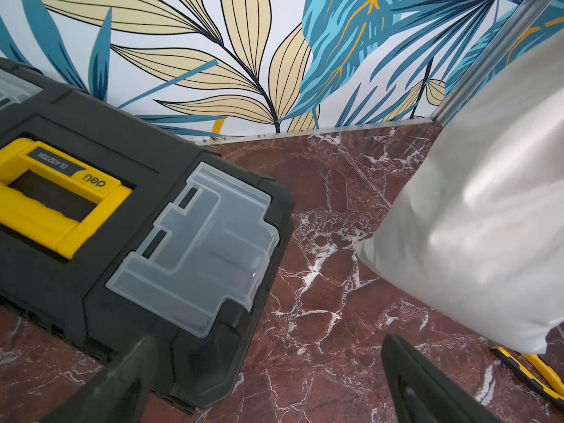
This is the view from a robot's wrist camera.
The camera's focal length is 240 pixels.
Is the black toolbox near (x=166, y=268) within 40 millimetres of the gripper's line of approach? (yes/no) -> no
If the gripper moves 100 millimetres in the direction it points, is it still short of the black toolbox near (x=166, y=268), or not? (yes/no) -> no
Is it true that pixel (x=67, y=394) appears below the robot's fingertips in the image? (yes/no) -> Yes.
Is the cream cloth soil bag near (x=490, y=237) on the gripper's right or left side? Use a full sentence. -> From the hand's current position, the cream cloth soil bag near (x=490, y=237) is to the right.
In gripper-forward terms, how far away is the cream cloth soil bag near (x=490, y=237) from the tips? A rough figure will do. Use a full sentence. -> For the fingertips to be even with the cream cloth soil bag near (x=490, y=237), the arm must advance 74 millimetres.
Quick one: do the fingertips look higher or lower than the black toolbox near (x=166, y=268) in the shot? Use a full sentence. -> The fingertips are lower in the shot.
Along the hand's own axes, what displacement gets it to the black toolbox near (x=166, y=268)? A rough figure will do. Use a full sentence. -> It's 78 millimetres left, 31 millimetres down and 82 millimetres forward in the gripper's frame.
